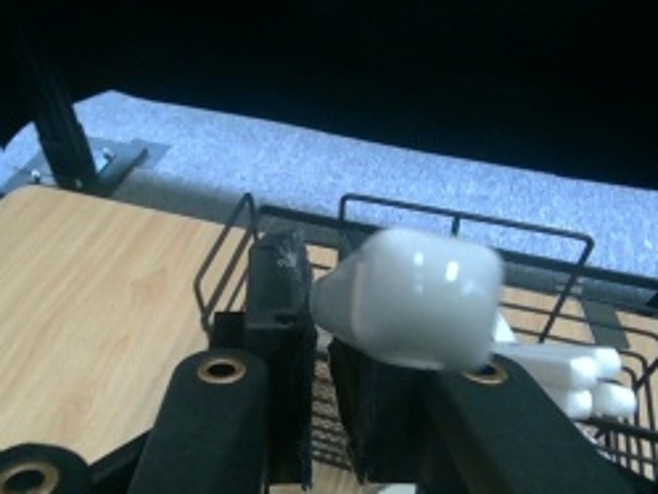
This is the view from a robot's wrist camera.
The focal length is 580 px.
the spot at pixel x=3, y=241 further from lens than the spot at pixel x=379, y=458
Yes
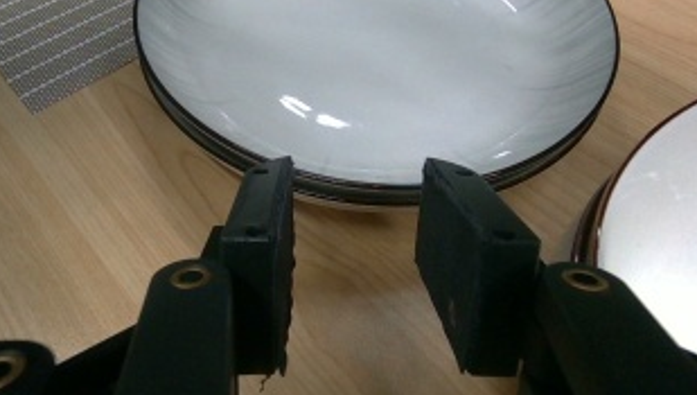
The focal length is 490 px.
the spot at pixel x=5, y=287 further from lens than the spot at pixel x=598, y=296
Yes
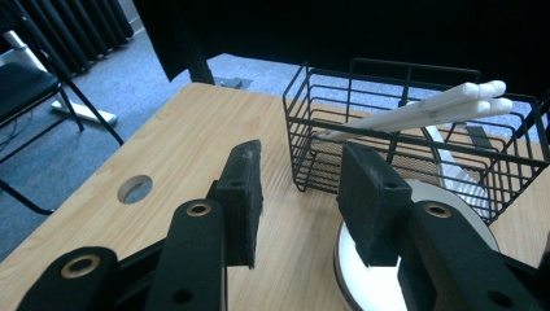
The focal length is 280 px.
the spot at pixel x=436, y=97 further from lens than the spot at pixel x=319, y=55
No
